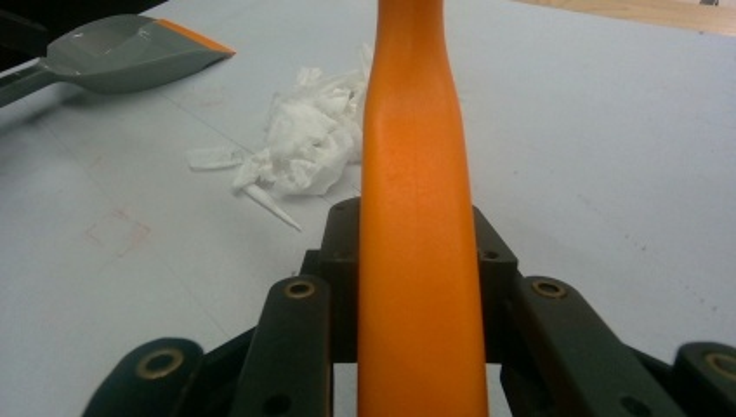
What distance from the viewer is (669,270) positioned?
0.580ft

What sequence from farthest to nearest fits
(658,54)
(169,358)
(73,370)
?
(658,54) > (73,370) > (169,358)

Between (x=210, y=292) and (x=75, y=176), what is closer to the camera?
(x=210, y=292)

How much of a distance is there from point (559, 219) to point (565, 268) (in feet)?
0.101

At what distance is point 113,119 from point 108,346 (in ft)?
0.763

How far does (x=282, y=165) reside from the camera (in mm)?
239

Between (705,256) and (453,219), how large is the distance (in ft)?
0.593

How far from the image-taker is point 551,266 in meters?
0.187

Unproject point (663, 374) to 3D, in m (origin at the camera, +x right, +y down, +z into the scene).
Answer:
(0.049, 0.027, 0.061)

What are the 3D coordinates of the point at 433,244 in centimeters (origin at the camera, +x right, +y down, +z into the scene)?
(1.2, 0.7, 7.1)

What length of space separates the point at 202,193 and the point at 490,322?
0.231m

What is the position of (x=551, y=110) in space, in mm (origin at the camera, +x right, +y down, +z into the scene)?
(129, -69, 264)

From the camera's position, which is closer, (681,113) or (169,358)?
(169,358)

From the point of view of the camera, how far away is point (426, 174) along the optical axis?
0.077m

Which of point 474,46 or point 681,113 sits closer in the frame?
point 681,113

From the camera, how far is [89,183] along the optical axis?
0.284m

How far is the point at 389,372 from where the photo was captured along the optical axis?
0.209ft

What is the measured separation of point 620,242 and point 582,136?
0.083 m

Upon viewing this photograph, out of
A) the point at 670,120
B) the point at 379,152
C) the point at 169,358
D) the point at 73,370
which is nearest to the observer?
the point at 169,358

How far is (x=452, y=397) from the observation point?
0.202 feet

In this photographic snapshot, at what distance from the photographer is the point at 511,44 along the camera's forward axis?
1.074 ft

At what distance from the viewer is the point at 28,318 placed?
0.212m
